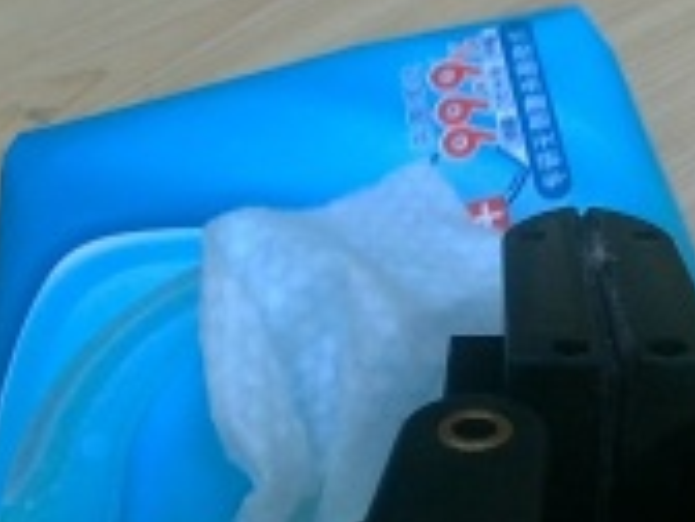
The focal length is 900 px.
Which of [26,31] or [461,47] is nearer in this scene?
[461,47]

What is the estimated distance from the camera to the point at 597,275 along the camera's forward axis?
94 mm

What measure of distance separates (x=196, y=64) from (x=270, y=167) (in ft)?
0.407

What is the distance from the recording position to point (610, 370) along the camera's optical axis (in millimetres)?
78

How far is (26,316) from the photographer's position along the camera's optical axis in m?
0.150

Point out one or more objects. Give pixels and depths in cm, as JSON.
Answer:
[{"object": "white wipe", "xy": [324, 321], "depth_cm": 11.2}]

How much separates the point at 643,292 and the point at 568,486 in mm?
21

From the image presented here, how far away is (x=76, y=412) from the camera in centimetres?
13.3

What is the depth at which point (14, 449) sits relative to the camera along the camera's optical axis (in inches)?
5.37

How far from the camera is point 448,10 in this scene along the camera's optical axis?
25.4cm

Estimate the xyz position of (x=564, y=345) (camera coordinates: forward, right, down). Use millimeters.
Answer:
(80, 20, 8)

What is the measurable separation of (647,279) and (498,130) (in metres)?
0.064

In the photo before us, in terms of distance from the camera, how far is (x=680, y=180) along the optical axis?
205 mm

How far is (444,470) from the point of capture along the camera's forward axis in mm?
67

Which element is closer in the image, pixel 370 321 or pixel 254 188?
pixel 370 321

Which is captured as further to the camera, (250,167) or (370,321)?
(250,167)

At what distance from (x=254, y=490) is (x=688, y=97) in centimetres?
16.4

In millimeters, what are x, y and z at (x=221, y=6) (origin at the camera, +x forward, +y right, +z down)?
(280, -37, -77)
